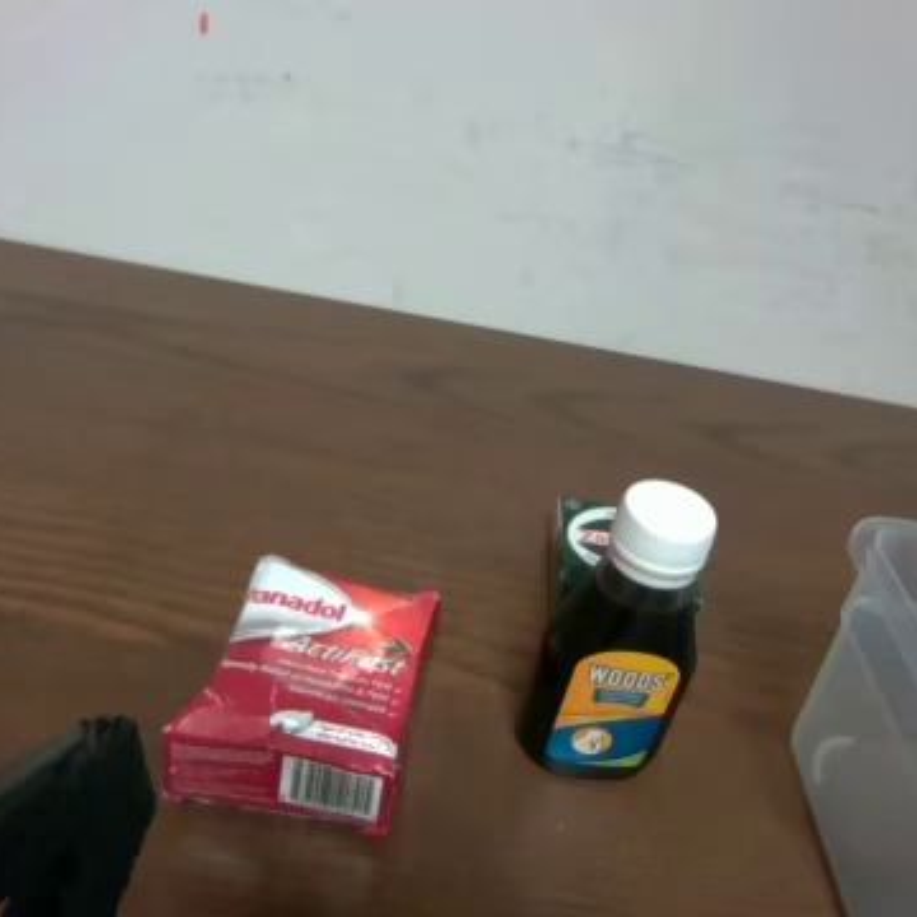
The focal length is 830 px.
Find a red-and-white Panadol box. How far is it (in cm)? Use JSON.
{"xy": [286, 737], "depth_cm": 24.6}
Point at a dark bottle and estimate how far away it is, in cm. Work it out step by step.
Location: (620, 640)
Edge pixels: (560, 602), (694, 664)
Size in the image = sqrt((694 - 560)**2 + (664 - 602)**2) = 148 px
True size ~ 4.7 cm
Distance from the camera = focal length * true size / size in the image = 830 * 4.7 / 148 = 26.4 cm
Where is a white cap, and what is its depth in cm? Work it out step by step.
Location: (663, 526)
Edge pixels: (645, 585), (678, 486)
Size in the image = sqrt((678 - 645)**2 + (585 - 486)**2) = 104 px
True size ~ 3.2 cm
Distance from the camera = focal length * true size / size in the image = 830 * 3.2 / 104 = 25.5 cm
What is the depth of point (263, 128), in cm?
53.1
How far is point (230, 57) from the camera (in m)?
0.509
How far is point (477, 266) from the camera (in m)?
0.581
